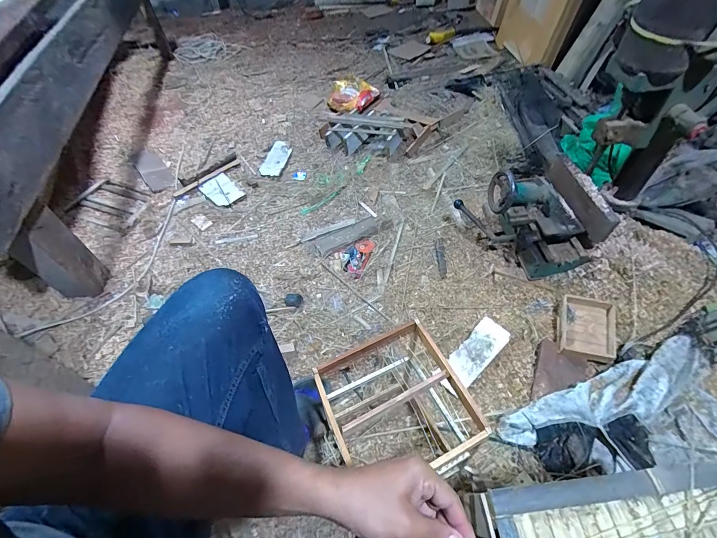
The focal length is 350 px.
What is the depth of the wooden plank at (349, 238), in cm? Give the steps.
Endpoints: (316, 250), (379, 222)
Real span ~ 24.3 cm
Apparent span = sqrt((379 - 316)**2 + (250 - 222)**2) = 69 px
Distance = focal length * real span / apparent span = 350 * 24.3 / 69 = 123.3 cm
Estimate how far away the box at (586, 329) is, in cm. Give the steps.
Endpoints: (589, 298), (589, 360)
Real span ~ 16.0 cm
Apparent span = 360 - 298 = 62 px
Distance = focal length * real span / apparent span = 350 * 16.0 / 62 = 90.3 cm
